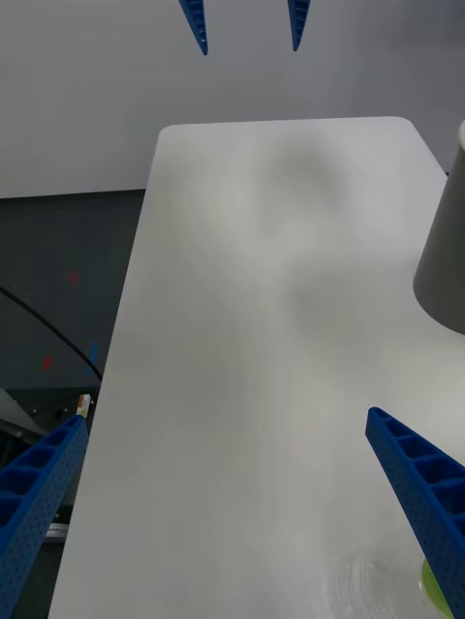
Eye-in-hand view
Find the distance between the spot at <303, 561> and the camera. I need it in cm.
36.0 cm
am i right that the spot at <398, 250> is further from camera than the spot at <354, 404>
yes
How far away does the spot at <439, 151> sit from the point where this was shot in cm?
196.0 cm
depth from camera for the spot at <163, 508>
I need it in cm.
39.0 cm
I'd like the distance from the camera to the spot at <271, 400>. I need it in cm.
46.7 cm
